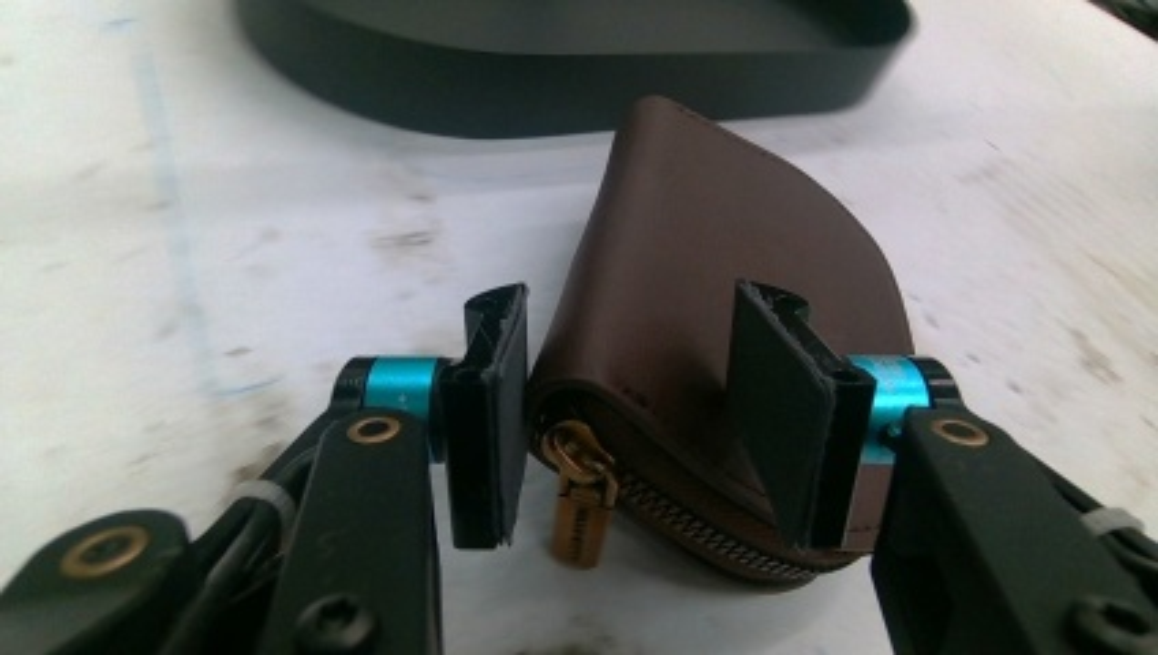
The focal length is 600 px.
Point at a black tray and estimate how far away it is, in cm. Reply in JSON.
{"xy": [487, 69], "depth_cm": 17.2}
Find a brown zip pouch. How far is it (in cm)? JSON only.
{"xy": [714, 216], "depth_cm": 15.1}
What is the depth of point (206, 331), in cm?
13.0
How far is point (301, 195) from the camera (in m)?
0.16
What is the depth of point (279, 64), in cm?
18.4
